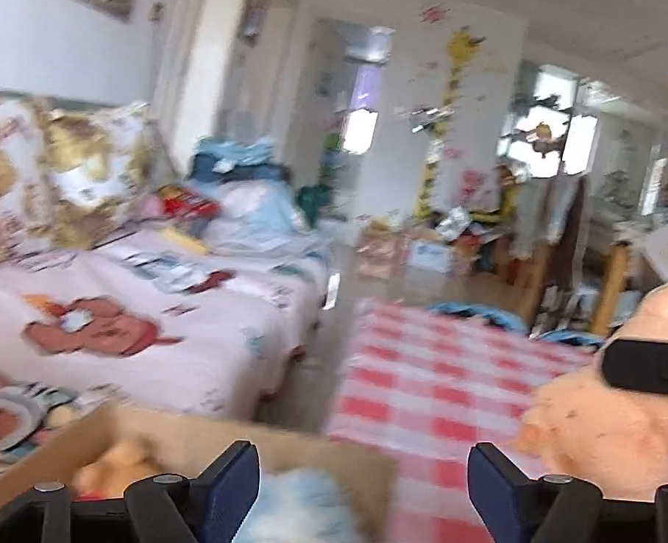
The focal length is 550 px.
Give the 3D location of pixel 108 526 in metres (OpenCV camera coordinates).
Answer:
(-0.042, 0.045, 0.085)

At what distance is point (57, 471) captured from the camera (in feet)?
0.91

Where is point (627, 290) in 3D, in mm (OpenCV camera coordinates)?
(1275, 62, 2147)

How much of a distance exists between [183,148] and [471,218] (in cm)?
226.7

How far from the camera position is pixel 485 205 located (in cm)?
418.8

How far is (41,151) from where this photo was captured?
1.04m

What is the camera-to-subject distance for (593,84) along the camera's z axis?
4671 mm

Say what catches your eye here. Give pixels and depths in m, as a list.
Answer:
- white-blue plush [298, 532]: 0.275 m
- cardboard box [180, 436]: 0.340 m

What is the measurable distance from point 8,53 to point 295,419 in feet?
3.96

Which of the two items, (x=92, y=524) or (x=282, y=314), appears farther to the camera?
(x=282, y=314)

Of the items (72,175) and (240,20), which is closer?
(72,175)

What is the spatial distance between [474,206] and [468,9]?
5.366 feet

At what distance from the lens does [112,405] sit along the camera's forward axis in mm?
342

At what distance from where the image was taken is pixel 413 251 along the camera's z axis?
4170 mm

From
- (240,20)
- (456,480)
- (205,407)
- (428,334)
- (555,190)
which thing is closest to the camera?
(456,480)

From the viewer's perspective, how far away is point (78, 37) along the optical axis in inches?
57.75

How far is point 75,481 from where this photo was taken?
28.9 cm

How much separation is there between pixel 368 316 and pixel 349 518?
0.68m
